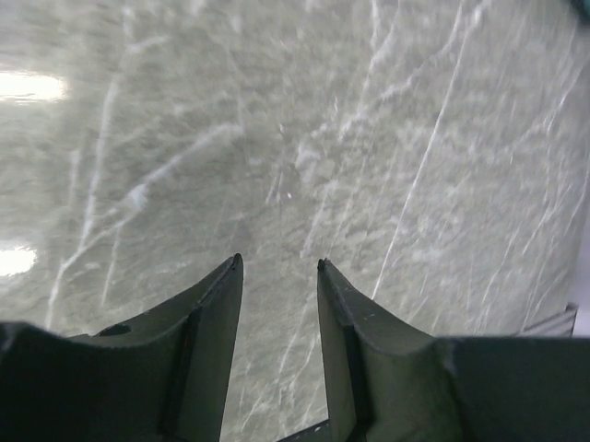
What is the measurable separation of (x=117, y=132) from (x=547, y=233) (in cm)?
60.6

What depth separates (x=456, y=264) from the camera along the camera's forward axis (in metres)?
0.453

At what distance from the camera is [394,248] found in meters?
0.388

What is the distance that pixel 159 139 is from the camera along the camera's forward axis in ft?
0.814

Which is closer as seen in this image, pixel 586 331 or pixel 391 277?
pixel 391 277

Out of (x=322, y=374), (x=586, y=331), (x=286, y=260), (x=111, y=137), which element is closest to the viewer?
(x=111, y=137)

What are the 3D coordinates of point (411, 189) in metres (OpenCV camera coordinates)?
(0.125, -0.036, 0.382)

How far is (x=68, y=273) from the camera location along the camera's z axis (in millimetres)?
238

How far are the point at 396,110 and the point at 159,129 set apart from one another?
22.2 centimetres

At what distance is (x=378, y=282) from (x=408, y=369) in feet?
1.178

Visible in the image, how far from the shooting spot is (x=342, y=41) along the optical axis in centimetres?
30.2

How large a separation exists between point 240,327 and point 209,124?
17.1cm

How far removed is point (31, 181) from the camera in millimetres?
217

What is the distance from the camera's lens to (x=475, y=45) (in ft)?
1.256

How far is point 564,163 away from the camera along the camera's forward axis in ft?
1.756

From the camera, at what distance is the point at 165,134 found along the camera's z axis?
0.817 ft

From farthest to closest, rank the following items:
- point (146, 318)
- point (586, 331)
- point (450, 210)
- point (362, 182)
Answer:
point (586, 331), point (450, 210), point (362, 182), point (146, 318)

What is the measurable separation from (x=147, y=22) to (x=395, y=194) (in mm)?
265

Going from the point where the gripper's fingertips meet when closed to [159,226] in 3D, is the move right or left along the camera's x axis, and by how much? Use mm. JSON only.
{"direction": "left", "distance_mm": 92}

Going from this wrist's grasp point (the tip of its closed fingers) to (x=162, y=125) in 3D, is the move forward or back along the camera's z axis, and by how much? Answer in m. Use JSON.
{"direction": "forward", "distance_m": 0.097}

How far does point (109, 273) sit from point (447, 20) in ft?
1.258

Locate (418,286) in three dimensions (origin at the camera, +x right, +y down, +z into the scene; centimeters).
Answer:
(14.8, 7.5, 42.5)

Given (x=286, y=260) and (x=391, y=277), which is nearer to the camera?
(x=286, y=260)

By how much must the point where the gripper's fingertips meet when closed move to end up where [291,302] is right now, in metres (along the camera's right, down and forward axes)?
(0.004, 0.056, 0.187)

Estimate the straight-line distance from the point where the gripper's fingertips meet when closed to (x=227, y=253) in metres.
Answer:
0.151

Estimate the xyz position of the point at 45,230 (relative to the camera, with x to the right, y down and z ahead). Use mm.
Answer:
(-157, 5, 226)

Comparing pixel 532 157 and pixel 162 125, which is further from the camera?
pixel 532 157
